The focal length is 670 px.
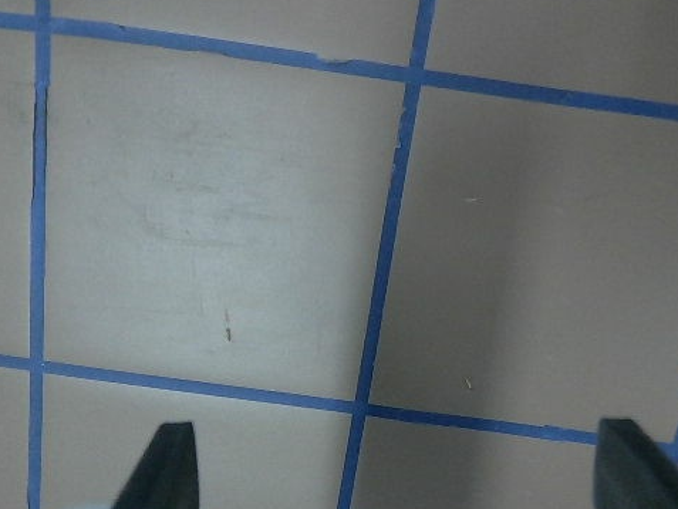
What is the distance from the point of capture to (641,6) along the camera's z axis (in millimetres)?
412

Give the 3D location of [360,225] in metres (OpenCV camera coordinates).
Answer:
(0.014, -0.020, 0.451)

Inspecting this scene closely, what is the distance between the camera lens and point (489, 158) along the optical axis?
17.24 inches

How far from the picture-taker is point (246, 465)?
0.499 metres

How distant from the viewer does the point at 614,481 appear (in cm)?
13.1

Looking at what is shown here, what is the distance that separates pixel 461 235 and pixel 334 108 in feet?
0.392

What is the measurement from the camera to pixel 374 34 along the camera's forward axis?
0.421m

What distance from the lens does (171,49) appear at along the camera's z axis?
42.7cm

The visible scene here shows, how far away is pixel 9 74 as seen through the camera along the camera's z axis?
0.433 metres

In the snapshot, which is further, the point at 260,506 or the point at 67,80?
the point at 260,506

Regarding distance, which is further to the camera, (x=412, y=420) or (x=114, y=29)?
(x=412, y=420)

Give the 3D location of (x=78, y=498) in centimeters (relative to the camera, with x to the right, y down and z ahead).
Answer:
(-20.1, 18.8, 51.0)

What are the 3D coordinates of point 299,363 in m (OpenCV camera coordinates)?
(-0.029, 0.078, 0.478)

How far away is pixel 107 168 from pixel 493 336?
28.9 centimetres

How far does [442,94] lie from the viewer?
0.429 meters

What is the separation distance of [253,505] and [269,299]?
16.8cm

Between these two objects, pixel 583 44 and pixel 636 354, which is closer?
pixel 583 44

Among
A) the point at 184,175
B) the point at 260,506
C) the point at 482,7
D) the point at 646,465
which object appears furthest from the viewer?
the point at 260,506

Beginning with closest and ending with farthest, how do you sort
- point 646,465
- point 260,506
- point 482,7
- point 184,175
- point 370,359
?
point 646,465 < point 482,7 < point 184,175 < point 370,359 < point 260,506

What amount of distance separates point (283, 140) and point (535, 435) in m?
0.281

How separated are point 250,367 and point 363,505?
0.461 ft

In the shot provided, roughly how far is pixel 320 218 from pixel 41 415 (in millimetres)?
257

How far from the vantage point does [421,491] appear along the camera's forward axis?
50.1 centimetres
